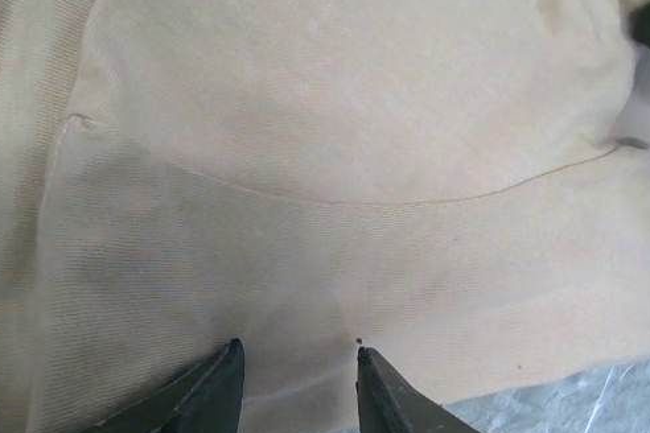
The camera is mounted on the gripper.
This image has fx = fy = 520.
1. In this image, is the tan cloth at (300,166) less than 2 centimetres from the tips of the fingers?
no
